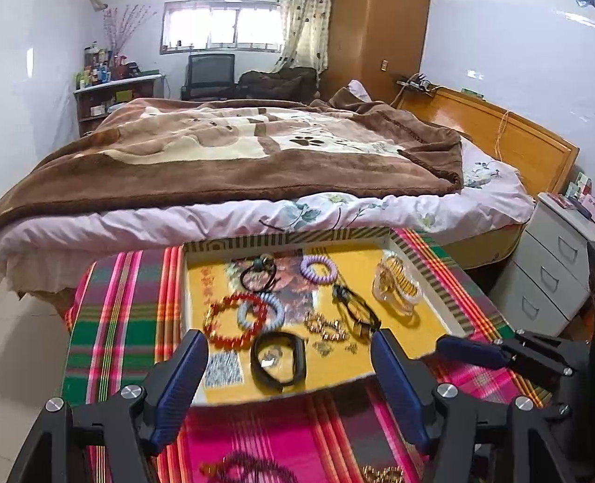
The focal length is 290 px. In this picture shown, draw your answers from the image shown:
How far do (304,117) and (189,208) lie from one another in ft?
3.758

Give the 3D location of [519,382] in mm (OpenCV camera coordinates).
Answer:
(295, 179, 258)

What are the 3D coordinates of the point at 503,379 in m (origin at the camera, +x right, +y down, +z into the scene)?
(0.266, 0.171, 0.264)

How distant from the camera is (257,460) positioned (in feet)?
0.610

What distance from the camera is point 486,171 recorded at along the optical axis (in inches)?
40.51

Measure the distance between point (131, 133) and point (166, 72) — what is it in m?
1.795

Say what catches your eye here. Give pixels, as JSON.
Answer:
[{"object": "chain", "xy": [385, 478]}, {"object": "bead string", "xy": [255, 479]}]

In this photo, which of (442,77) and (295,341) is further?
(442,77)

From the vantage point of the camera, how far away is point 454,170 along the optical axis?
100.4cm

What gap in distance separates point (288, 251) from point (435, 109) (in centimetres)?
187.0

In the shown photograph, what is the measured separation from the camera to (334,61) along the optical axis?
2159 millimetres

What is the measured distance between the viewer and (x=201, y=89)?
2.186 m

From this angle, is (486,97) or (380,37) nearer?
(486,97)

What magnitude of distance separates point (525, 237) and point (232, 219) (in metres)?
1.068

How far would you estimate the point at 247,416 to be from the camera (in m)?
0.221

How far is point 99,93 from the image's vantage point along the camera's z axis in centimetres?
174.3

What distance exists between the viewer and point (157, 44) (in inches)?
74.84

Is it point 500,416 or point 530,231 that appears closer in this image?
point 500,416
